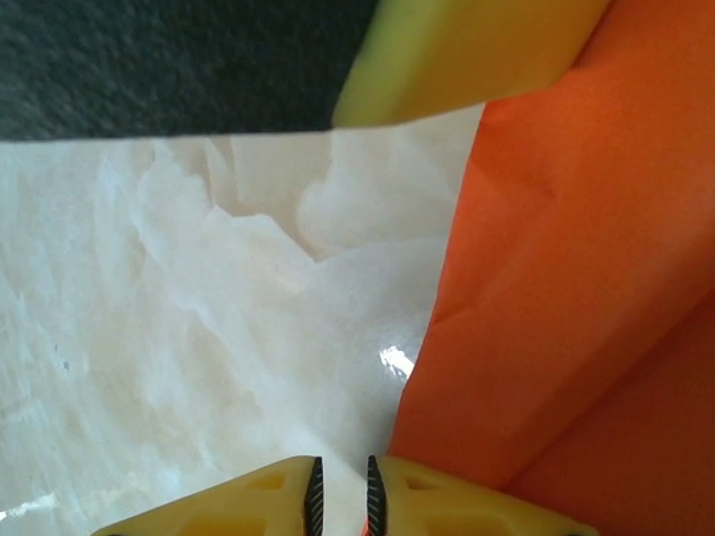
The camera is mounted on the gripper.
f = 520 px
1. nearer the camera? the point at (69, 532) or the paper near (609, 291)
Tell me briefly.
The paper near (609, 291).
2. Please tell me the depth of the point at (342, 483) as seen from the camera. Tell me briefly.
Roughly 4.0in.
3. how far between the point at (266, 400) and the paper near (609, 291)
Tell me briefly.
~2.9in
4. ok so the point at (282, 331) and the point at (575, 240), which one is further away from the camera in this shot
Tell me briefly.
The point at (282, 331) is further.
